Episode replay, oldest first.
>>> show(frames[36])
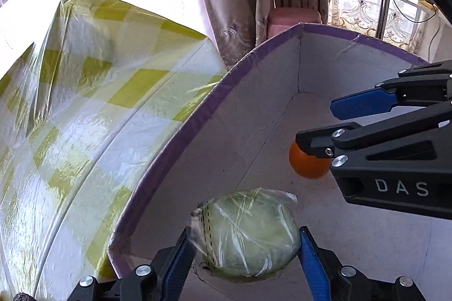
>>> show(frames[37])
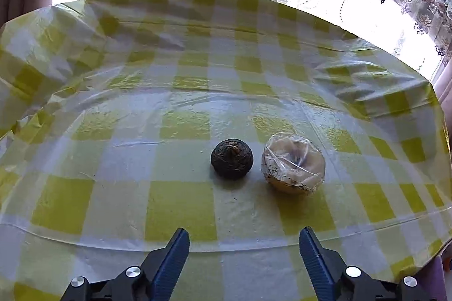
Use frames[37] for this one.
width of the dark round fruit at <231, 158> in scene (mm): 38
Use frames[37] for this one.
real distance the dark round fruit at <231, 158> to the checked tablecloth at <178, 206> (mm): 61
